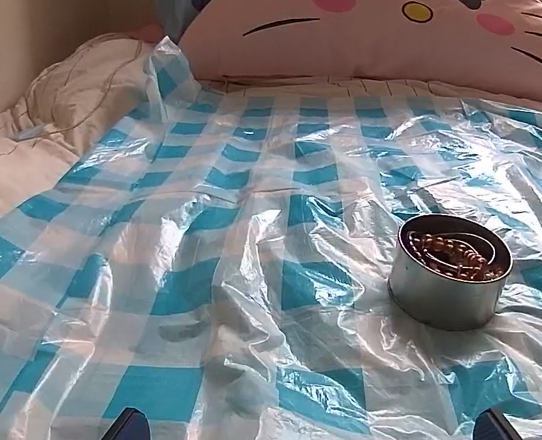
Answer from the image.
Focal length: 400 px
So how far away from us is the pink cat-face pillow @ [391, 12] in this picture? Tell me briefly. Answer "absent" if you can't see it.

Roughly 852 millimeters.

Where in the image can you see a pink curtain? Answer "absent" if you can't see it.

absent

Please tell me the depth of the surface at [227, 119] as seen from the camera. Tell me briefly.

About 769 millimeters.

